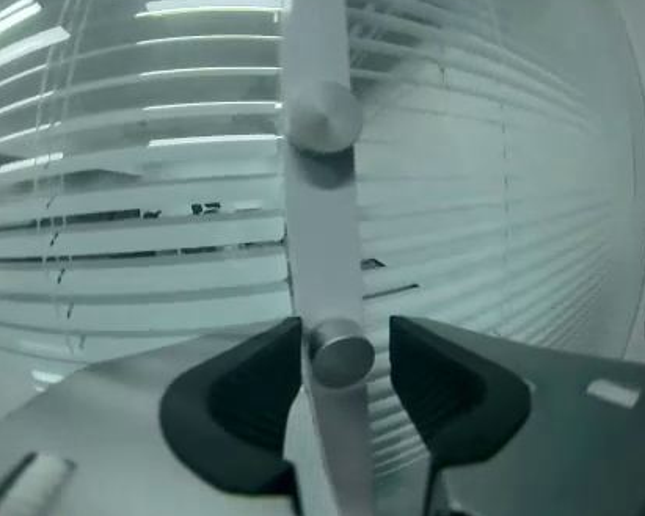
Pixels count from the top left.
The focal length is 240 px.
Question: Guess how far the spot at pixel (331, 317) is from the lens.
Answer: 0.115 m

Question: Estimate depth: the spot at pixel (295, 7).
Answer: 0.074 m

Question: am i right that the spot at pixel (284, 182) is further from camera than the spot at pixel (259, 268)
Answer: no

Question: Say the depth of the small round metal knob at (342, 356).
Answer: 0.114 m

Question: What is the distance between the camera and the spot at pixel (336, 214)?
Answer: 0.098 m

